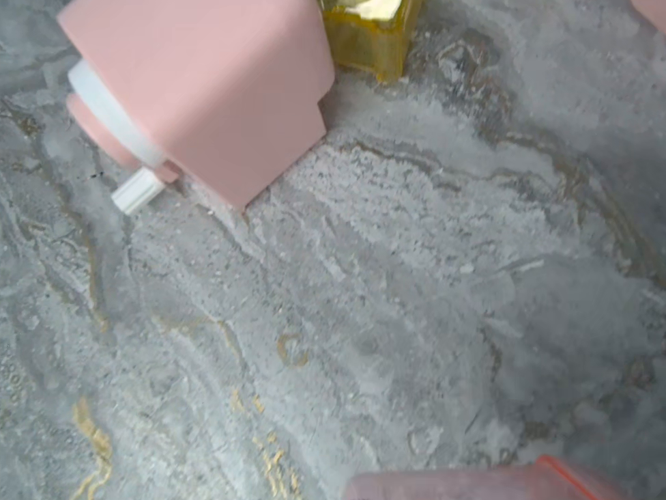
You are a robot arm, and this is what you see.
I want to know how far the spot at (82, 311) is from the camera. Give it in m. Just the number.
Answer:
0.201
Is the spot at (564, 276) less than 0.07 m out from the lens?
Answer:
No.
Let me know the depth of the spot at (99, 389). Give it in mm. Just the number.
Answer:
194
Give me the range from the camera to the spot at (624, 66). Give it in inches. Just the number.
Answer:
7.5
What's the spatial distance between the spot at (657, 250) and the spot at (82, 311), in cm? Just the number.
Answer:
23.8
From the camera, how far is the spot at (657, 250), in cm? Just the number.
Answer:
17.6
